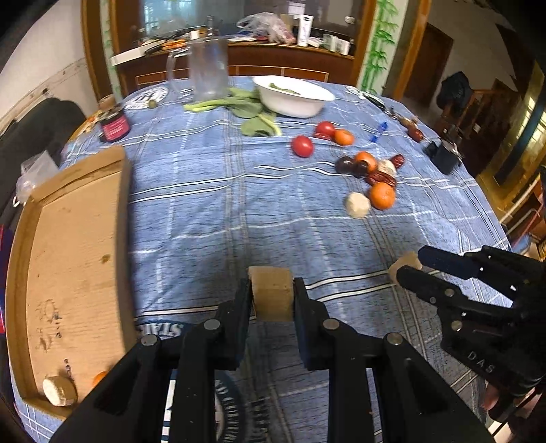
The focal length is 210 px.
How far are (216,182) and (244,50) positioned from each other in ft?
2.601

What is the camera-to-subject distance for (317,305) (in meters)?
0.091

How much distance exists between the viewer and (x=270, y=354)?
0.139 metres

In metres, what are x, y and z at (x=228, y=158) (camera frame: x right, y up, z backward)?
(-0.057, 0.092, -0.256)

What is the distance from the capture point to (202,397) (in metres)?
0.042

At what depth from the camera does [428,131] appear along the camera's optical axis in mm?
405

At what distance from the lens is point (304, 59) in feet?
2.182

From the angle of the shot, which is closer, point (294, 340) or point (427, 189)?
point (294, 340)

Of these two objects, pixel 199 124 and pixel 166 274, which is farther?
pixel 199 124

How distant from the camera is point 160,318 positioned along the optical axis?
0.146 metres

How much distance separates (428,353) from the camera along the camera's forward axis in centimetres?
13.7

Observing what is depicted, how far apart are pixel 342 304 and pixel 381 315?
0.139 feet

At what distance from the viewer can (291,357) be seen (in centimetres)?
13.9

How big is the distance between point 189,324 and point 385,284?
0.182 meters

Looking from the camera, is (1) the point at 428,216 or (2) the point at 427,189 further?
(2) the point at 427,189

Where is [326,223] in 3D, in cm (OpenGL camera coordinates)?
(5.6, 0.6, -21.2)

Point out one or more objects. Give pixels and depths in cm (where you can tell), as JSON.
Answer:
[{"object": "cardboard tray", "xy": [68, 239]}, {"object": "tan chunk", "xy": [271, 300], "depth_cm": 10.3}, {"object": "worktop", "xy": [239, 204], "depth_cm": 21.1}]

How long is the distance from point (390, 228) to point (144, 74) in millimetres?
1215
